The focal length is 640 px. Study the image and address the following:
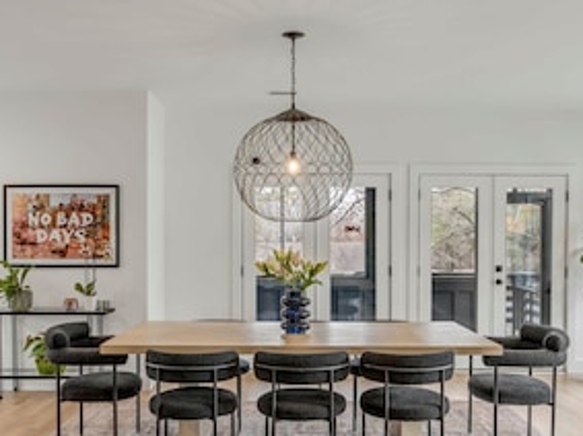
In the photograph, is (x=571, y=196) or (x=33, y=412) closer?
(x=33, y=412)

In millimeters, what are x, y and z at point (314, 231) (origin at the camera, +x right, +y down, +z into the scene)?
(226, 142, 6453)

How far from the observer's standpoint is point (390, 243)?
21.2 ft

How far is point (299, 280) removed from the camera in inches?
156

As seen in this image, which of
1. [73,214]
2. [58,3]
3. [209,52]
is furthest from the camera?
[73,214]

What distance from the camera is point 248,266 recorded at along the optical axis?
6.44m

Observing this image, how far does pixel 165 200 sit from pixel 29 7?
3078 millimetres

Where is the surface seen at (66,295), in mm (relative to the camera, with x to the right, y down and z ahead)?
(-2017, 698, 5647)

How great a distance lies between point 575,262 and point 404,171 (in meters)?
1.96

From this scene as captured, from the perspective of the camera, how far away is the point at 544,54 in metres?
4.55

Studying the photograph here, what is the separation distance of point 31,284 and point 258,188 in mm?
2402

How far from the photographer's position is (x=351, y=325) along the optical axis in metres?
4.36

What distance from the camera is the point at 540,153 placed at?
6.50 metres

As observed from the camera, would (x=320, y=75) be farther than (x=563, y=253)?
No

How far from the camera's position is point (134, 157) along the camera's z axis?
5662 millimetres

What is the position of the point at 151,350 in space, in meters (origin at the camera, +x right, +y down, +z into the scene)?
(-0.77, 0.74, 3.47)

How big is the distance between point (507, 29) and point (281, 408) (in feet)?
8.79

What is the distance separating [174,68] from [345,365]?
273 cm

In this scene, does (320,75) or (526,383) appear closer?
(526,383)

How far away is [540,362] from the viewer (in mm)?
4070

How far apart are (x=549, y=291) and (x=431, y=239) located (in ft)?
4.26

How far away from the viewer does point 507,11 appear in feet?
12.1

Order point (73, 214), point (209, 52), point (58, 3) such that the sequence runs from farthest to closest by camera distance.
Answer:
1. point (73, 214)
2. point (209, 52)
3. point (58, 3)
